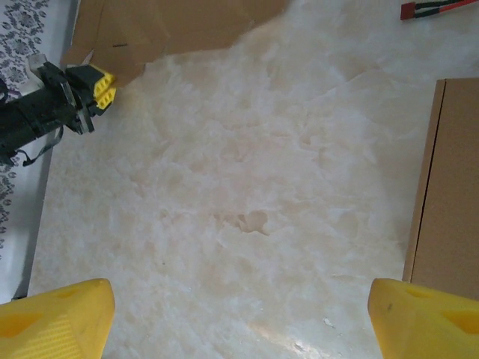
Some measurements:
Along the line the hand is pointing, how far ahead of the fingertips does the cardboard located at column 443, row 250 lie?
about 9 cm
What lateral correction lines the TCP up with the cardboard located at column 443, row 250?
right by 14 cm
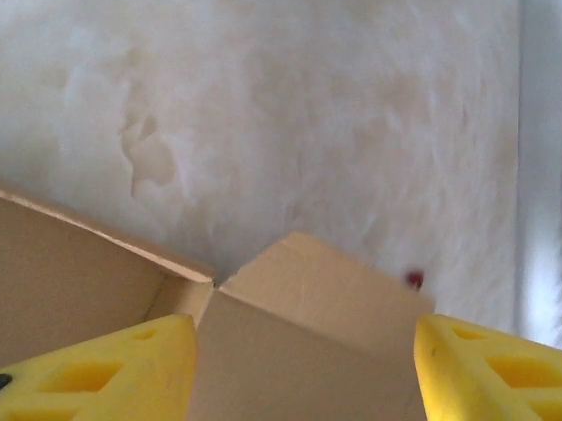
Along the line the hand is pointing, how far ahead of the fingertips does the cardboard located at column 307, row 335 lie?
about 9 cm
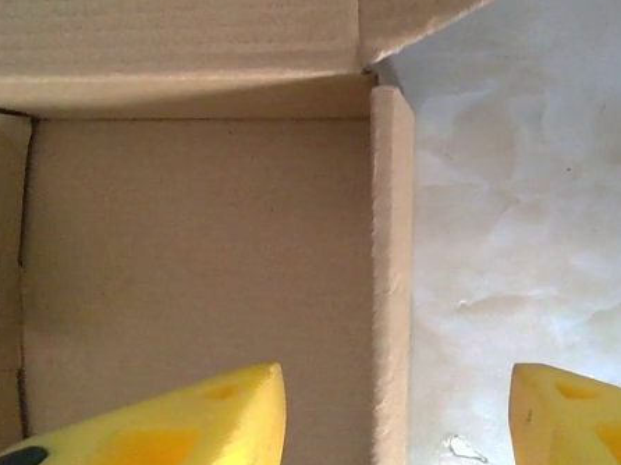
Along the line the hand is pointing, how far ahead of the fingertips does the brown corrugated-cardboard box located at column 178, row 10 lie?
about 6 cm
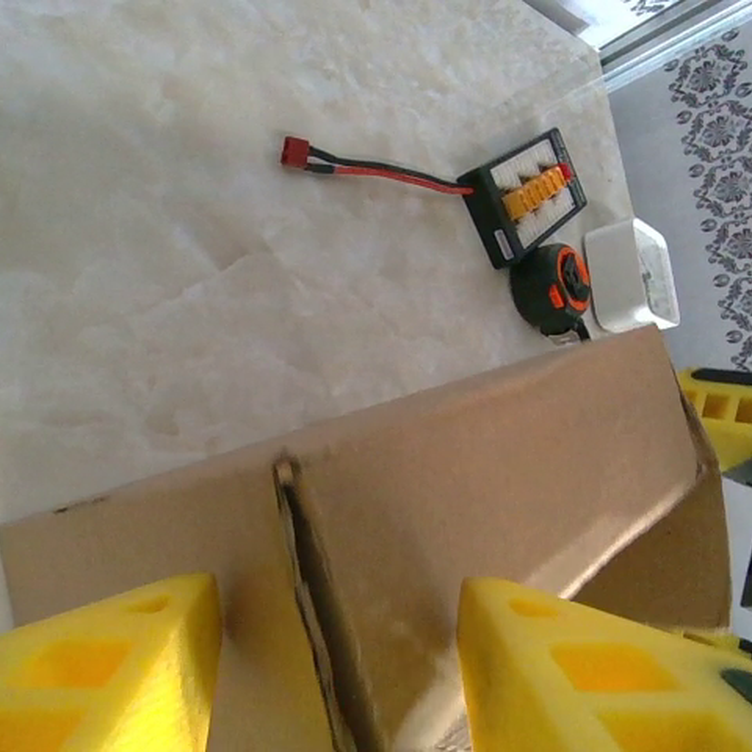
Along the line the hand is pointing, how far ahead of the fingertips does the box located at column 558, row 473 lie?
about 5 cm
